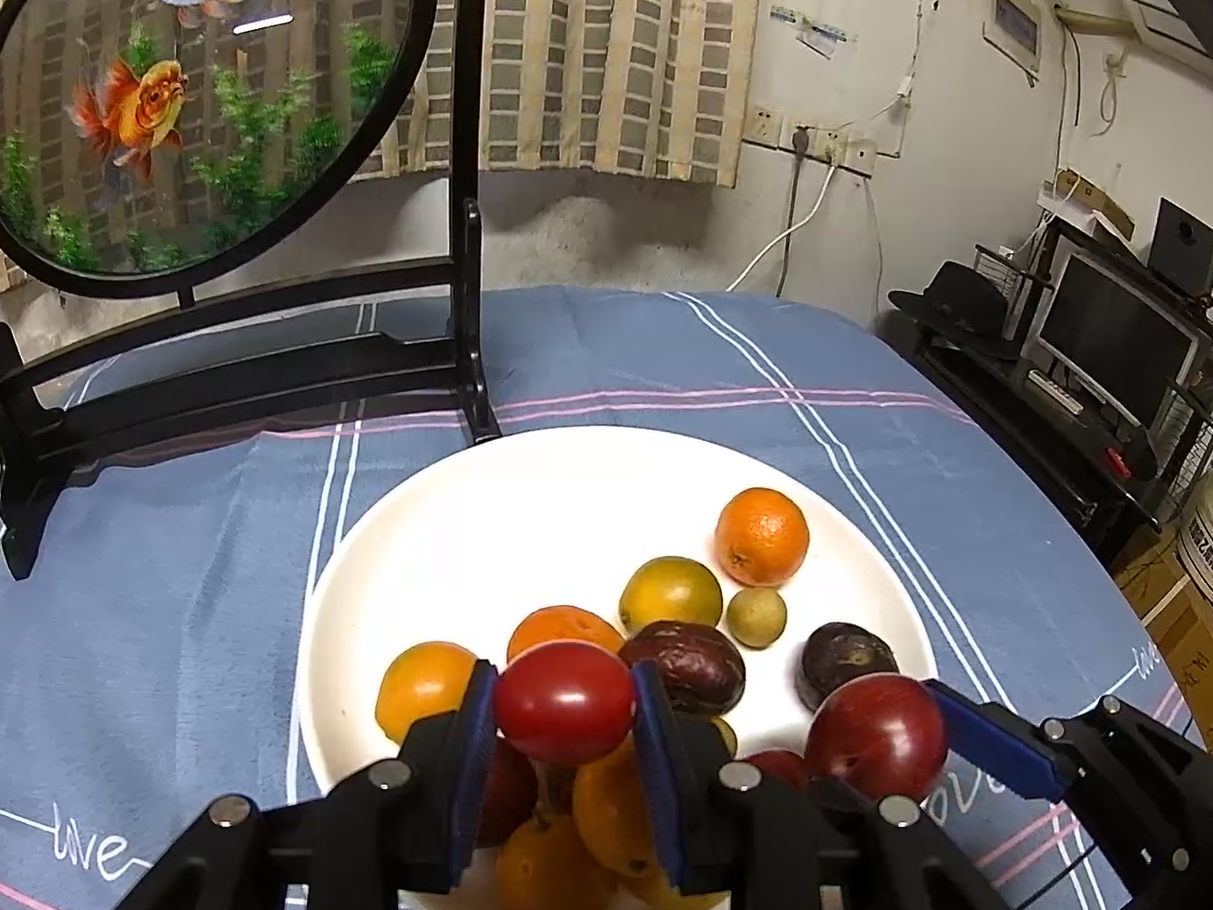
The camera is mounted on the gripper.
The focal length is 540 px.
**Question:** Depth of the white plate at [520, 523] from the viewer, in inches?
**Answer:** around 10.3in

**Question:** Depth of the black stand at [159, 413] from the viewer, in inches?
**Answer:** around 10.8in

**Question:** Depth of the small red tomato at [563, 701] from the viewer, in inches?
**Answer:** around 4.1in

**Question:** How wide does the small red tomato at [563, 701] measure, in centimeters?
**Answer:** around 2.9cm

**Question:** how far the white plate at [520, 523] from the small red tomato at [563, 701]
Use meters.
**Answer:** around 0.163m

